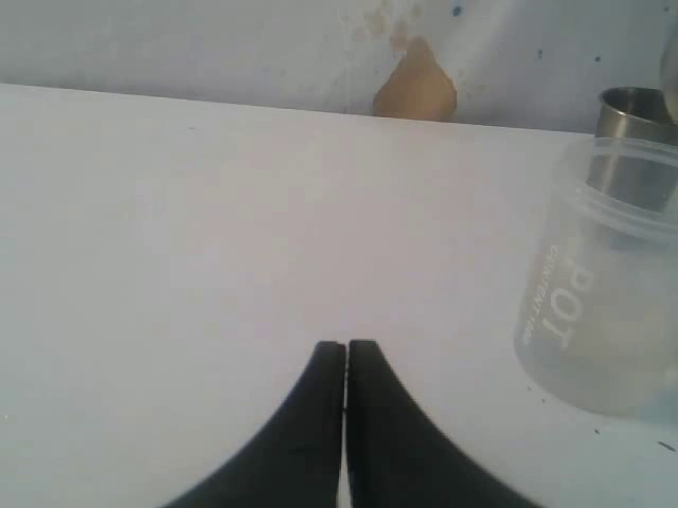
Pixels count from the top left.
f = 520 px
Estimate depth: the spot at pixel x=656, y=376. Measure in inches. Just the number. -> 11.6
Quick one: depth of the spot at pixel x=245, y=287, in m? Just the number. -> 0.385
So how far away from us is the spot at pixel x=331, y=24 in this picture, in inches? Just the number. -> 26.2
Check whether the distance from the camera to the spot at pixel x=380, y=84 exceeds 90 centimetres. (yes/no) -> no
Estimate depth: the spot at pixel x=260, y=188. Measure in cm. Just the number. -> 51.3
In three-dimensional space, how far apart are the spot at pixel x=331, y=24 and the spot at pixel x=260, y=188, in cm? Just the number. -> 27.6
